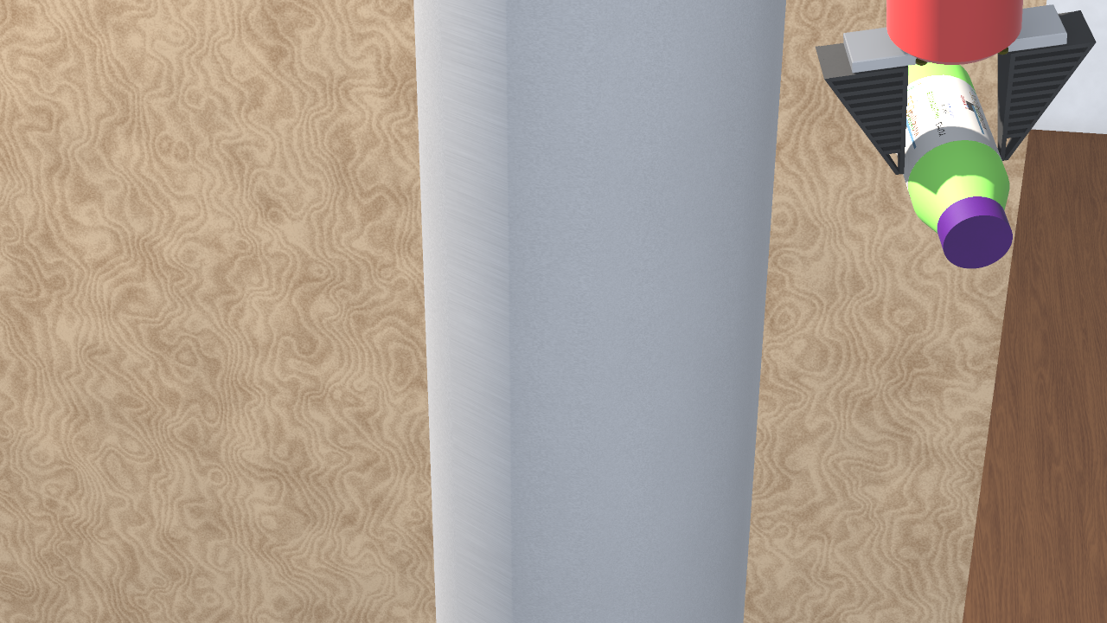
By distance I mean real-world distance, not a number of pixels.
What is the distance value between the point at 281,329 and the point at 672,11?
0.76 metres

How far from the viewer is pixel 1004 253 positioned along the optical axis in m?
0.78

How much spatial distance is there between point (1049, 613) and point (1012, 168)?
1.60m

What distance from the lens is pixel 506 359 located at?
36.1cm

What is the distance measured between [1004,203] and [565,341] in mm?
474

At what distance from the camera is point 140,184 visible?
1024 mm

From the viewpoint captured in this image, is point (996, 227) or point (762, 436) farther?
point (762, 436)

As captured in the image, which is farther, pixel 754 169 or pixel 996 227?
pixel 996 227

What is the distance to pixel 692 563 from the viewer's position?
388mm

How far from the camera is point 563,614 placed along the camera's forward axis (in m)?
0.39

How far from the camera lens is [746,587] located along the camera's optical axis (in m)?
1.09

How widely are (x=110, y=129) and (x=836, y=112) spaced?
1.334 feet

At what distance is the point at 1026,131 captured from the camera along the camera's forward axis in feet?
2.61

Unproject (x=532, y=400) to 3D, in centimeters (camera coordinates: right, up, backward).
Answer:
(-0.4, -1.8, -36.3)

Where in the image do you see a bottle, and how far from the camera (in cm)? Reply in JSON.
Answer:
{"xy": [955, 166], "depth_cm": 77.9}

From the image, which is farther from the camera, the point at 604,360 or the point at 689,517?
the point at 689,517

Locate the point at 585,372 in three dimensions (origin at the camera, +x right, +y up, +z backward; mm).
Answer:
(6, -12, -356)

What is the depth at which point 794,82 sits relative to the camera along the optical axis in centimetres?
91.3
